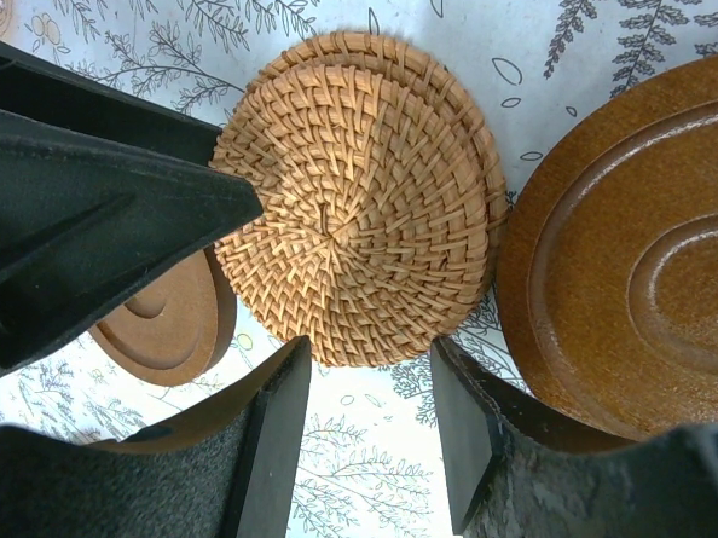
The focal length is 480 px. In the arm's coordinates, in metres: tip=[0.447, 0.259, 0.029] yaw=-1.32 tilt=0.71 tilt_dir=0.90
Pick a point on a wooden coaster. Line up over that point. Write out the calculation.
Wooden coaster: at (627, 266)
Where the gripper would land: (380, 337)
Error right in the image ≈ 0.068 m
Error up in the image ≈ 0.031 m
Image right, in the arm's axes = (cos(yaw), sin(yaw)) = (cos(-1.32), sin(-1.32)) = (0.248, -0.969)
Image up, in the arm's axes = (-sin(yaw), cos(yaw)) = (0.969, 0.248)
Move = error right × image right + error up × image up = 0.068 × (0.248, -0.969) + 0.031 × (0.969, 0.248) = (0.047, -0.058) m
Target = tip + move = (0.447, 0.259) + (0.047, -0.058) = (0.494, 0.201) m
Length of the move = √(0.047² + (-0.058)²) = 0.075 m
Lined up before moving (within 0.02 m)? 0.075 ≥ 0.02, so no
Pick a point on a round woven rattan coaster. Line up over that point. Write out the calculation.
Round woven rattan coaster: at (362, 258)
Where the gripper would land: (380, 337)
Error right in the image ≈ -0.006 m
Error up in the image ≈ 0.026 m
Image right, in the arm's axes = (cos(yaw), sin(yaw)) = (cos(-1.32), sin(-1.32)) = (0.248, -0.969)
Image up, in the arm's axes = (-sin(yaw), cos(yaw)) = (0.969, 0.248)
Move = error right × image right + error up × image up = -0.006 × (0.248, -0.969) + 0.026 × (0.969, 0.248) = (0.024, 0.012) m
Target = tip + move = (0.447, 0.259) + (0.024, 0.012) = (0.471, 0.271) m
Length of the move = √(0.024² + 0.012²) = 0.027 m
Lined up before moving (within 0.02 m)? 0.027 ≥ 0.02, so no
